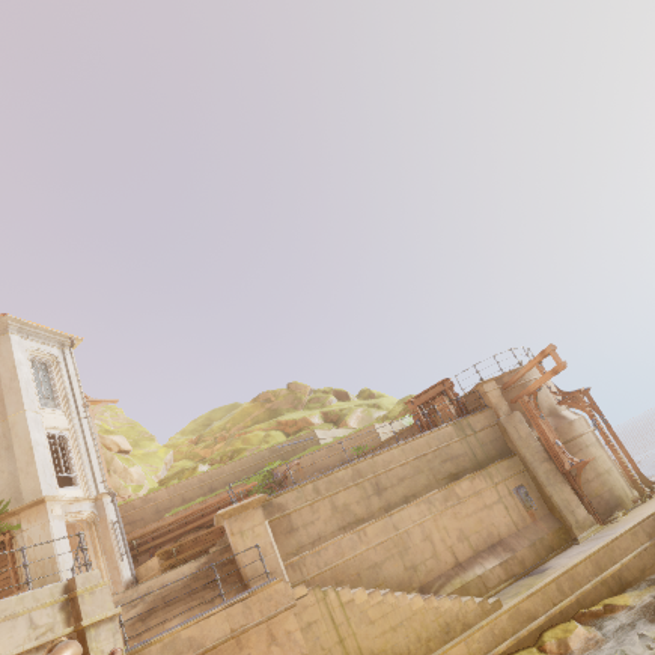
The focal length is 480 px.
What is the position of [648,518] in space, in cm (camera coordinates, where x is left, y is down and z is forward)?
(-1083, 651, 1484)

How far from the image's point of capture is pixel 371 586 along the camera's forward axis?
48.9 ft

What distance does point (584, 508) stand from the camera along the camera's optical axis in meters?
17.4

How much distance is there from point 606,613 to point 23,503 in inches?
822

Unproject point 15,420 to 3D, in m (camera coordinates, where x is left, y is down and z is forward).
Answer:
(12.58, 3.99, 20.91)

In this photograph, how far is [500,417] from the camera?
62.2ft

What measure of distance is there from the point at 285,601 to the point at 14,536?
42.1 feet

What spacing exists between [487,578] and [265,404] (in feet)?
86.1

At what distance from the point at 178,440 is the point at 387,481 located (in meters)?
26.0

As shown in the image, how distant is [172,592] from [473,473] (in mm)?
10919

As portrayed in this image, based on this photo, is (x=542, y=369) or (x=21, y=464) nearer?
(x=542, y=369)

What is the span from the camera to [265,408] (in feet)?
128

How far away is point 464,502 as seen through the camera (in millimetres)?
16932

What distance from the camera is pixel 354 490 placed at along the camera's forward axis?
16657 mm

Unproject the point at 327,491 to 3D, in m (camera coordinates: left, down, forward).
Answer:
(-0.07, 5.79, 16.46)

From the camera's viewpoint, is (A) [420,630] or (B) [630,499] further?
(B) [630,499]

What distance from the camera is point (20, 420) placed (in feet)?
68.6

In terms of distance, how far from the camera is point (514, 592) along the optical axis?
14.0m

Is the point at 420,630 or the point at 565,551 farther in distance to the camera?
the point at 565,551

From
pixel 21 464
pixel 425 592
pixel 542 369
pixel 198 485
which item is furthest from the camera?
pixel 198 485

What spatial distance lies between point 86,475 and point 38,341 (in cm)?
681

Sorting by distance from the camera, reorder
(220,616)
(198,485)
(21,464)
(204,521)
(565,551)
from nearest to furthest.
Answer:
(220,616)
(565,551)
(21,464)
(204,521)
(198,485)

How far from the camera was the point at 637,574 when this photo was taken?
543 inches
